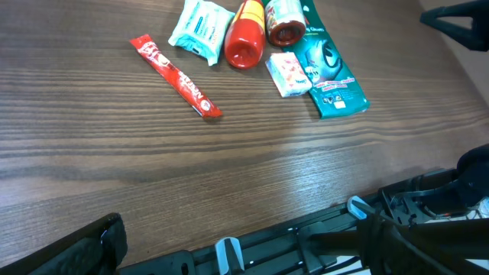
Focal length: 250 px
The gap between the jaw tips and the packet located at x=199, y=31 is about 32.5 cm.
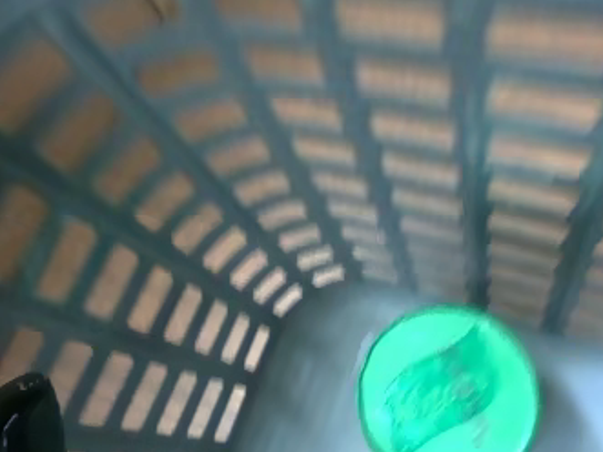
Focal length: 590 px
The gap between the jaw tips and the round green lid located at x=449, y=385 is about 12.5 cm.
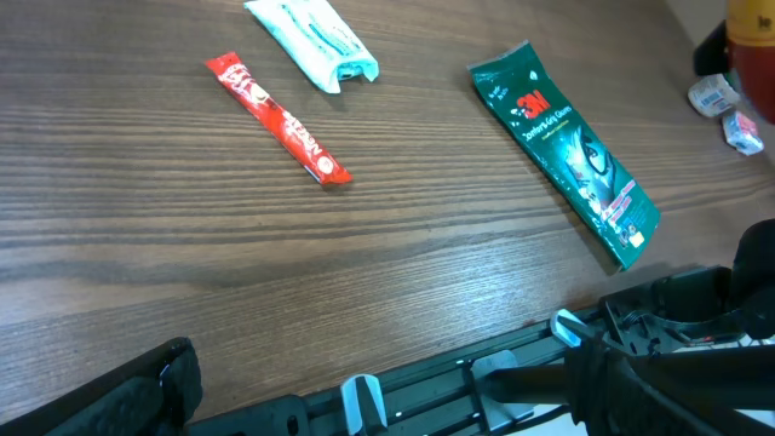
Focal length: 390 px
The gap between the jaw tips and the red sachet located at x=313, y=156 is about 25.6 cm.
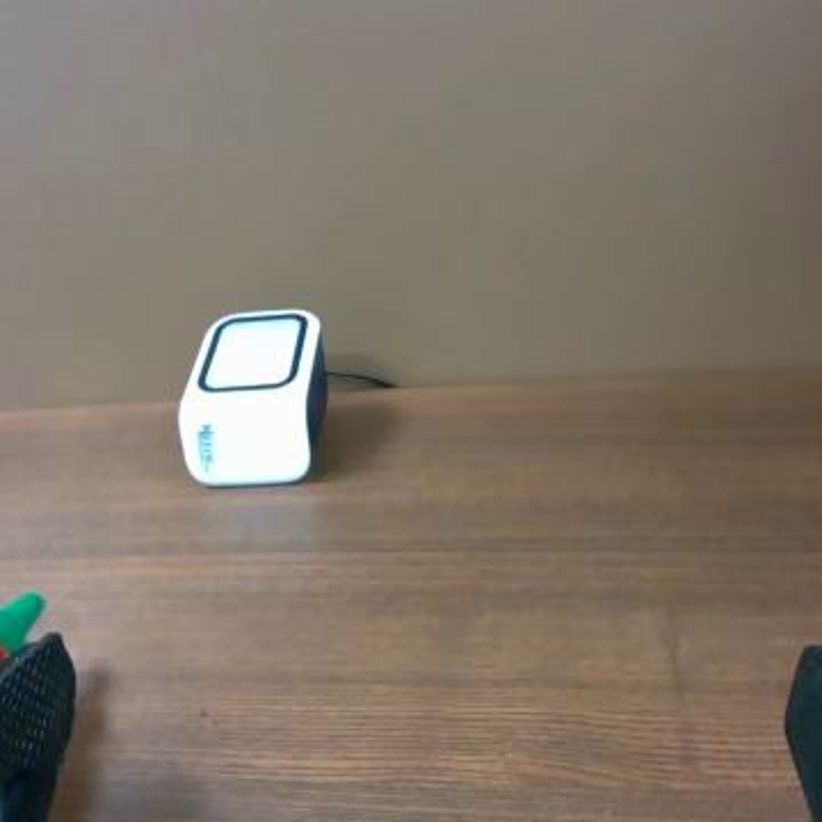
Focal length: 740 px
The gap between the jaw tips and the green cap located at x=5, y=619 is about 29.8 cm.
